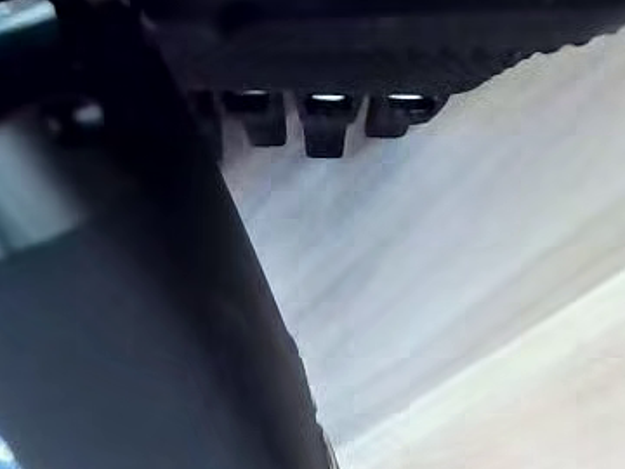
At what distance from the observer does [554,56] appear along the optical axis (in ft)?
0.375

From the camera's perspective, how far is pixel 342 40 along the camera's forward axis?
6.2 cm

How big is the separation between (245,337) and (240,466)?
17 millimetres

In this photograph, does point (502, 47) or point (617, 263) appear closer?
point (502, 47)

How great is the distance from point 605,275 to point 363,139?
0.079 m

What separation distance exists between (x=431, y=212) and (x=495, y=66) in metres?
0.058

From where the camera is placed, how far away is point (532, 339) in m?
0.097

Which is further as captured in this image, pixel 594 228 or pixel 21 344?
pixel 594 228

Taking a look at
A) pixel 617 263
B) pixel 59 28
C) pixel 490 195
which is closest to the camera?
pixel 59 28

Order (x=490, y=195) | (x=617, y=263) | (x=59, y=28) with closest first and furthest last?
(x=59, y=28) < (x=617, y=263) < (x=490, y=195)

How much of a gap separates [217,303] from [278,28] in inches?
1.30

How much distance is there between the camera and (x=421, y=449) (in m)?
0.114

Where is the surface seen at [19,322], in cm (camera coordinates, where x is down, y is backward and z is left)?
(0.9, -5.6, 3.1)

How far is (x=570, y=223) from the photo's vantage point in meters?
0.099

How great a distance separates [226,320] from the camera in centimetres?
6.5

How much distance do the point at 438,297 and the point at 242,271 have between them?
6.4 centimetres

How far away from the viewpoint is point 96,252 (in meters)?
0.054

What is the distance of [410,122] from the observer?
13.6 cm

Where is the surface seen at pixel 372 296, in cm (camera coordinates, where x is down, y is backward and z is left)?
(1.5, -13.2, -1.5)

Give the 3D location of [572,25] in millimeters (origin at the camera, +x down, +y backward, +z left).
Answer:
(-25, -63, -31)

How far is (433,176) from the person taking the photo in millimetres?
129

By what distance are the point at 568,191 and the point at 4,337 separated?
0.315ft

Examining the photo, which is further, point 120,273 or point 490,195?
point 490,195
